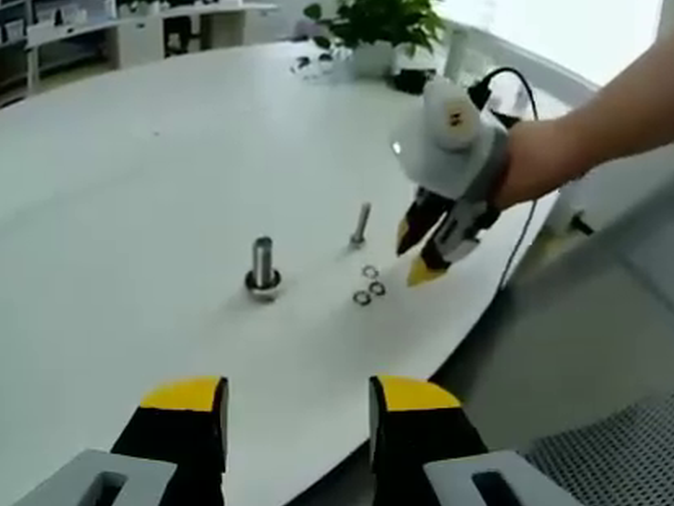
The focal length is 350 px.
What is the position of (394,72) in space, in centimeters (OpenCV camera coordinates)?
(19.8, -57.0, 99.2)

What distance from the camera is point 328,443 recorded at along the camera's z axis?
0.814 feet

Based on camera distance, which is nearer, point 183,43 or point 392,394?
point 392,394

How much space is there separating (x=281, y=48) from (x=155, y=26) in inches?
80.30

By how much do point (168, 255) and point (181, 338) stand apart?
112 millimetres

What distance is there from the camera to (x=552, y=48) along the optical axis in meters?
1.70

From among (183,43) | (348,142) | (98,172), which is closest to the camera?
(98,172)

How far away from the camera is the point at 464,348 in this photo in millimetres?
334

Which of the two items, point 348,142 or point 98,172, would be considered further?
point 348,142

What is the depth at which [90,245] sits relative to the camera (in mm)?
340

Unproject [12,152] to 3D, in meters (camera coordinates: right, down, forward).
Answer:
(-0.666, -0.196, 0.453)

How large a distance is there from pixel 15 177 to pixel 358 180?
610 mm

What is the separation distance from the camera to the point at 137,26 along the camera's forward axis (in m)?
2.11

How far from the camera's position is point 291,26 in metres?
3.33

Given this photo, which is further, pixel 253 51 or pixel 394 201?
pixel 253 51

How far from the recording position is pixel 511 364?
1.061 feet

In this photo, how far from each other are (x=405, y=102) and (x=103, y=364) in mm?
874

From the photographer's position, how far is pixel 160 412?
0.08m

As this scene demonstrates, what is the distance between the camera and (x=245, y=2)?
140.36 inches

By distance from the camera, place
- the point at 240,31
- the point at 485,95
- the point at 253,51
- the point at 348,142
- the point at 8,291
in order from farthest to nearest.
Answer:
1. the point at 240,31
2. the point at 253,51
3. the point at 348,142
4. the point at 8,291
5. the point at 485,95

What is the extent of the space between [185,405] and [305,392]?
8.21 inches

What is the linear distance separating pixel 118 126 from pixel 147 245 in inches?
15.15

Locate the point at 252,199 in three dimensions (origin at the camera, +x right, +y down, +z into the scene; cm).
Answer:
(-11.3, -7.0, 44.7)
